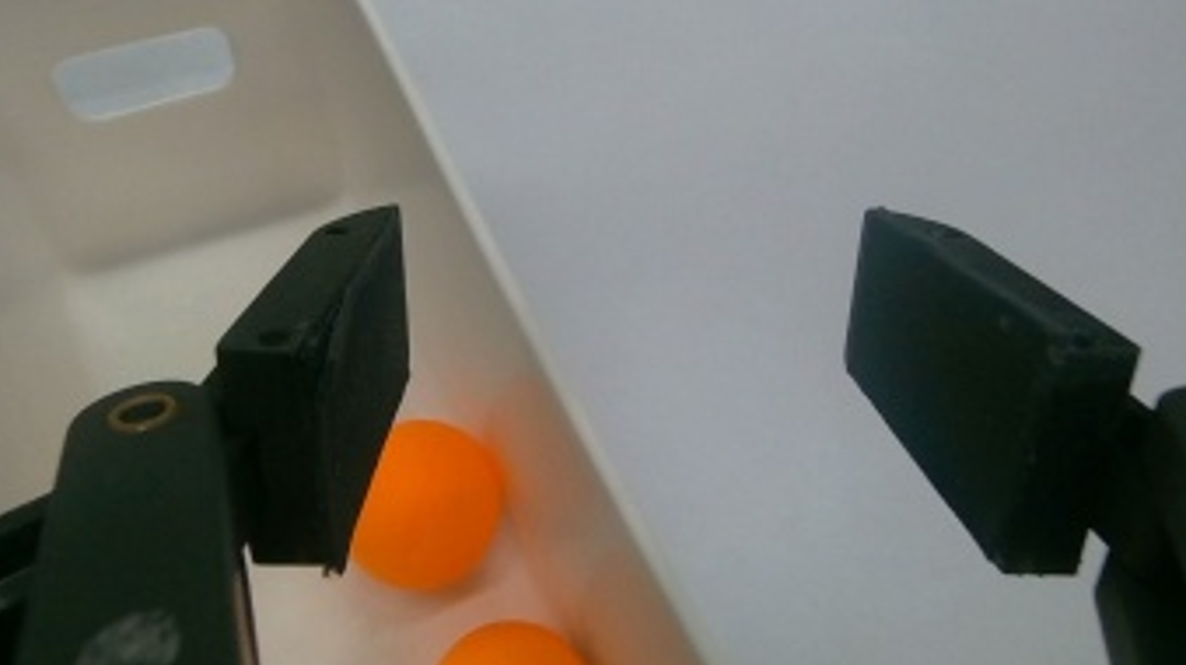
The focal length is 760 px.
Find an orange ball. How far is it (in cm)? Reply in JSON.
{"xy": [432, 509], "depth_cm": 18.5}
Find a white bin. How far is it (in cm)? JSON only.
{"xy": [127, 117], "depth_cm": 19.4}
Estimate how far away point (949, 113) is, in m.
0.321
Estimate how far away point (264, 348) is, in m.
0.069
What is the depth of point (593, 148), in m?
0.282
